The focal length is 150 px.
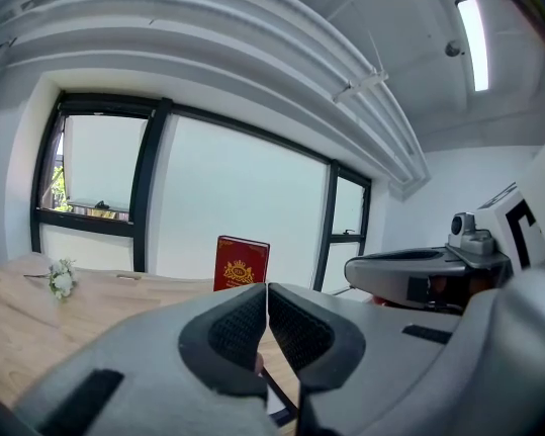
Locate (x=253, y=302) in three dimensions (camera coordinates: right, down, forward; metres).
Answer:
(-0.012, 0.053, 0.089)

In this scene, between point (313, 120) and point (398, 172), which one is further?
point (398, 172)

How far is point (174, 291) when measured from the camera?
1.713 ft

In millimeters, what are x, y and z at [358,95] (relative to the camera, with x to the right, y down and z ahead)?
(618, -849, 809)

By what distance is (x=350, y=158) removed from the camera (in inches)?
57.34

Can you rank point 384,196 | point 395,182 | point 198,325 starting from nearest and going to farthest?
point 198,325
point 384,196
point 395,182

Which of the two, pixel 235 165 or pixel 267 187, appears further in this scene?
pixel 267 187

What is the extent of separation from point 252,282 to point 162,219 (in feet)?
2.779

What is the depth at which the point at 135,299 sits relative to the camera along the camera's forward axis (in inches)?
15.47

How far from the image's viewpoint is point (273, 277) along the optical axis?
1401 millimetres

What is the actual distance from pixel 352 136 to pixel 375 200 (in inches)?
44.66

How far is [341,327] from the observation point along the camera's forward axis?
0.053 meters

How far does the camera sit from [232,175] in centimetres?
111.9

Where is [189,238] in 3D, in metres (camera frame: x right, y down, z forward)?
(-0.594, 0.152, 1.008)

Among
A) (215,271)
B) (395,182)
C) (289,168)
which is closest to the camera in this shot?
(215,271)

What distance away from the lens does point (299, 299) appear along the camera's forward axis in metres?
0.082

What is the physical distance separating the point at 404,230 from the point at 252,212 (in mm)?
2910

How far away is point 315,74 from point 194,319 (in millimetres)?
1168

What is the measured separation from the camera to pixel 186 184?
0.964 metres

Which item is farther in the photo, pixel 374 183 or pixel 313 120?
pixel 374 183

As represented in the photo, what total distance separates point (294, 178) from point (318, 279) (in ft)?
3.711

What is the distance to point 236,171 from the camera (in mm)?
1132

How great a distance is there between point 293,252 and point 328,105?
1.344 metres
